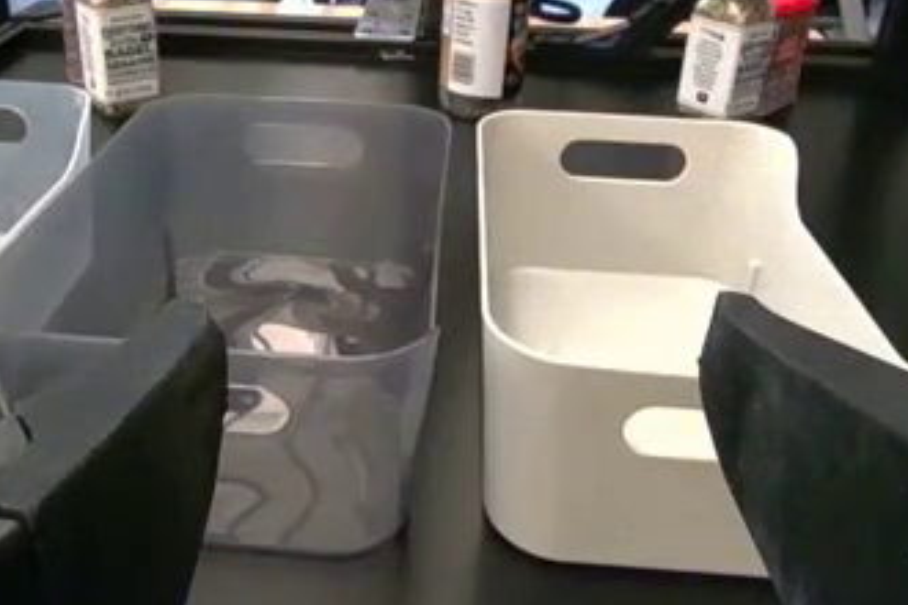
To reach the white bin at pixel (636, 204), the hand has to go right.
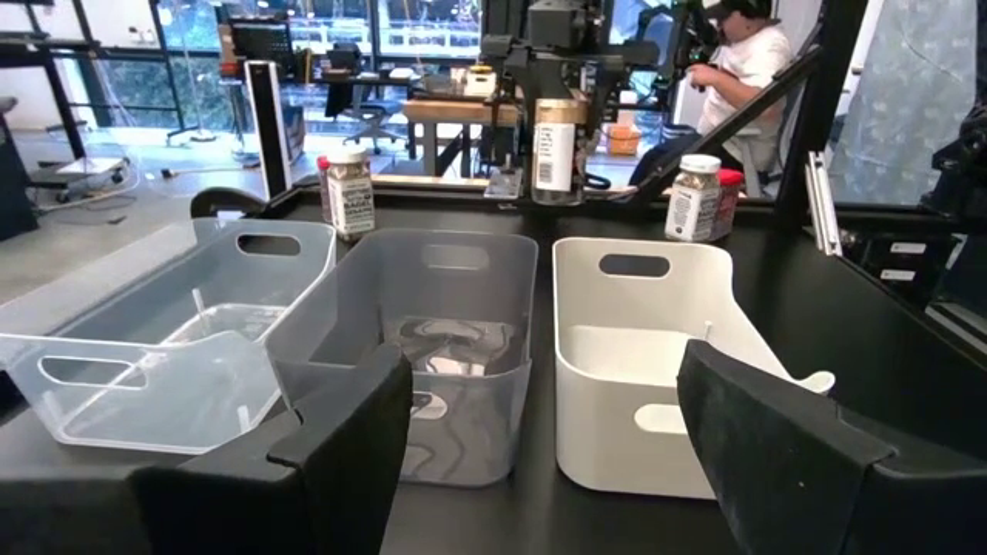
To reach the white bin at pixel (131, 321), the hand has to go left.
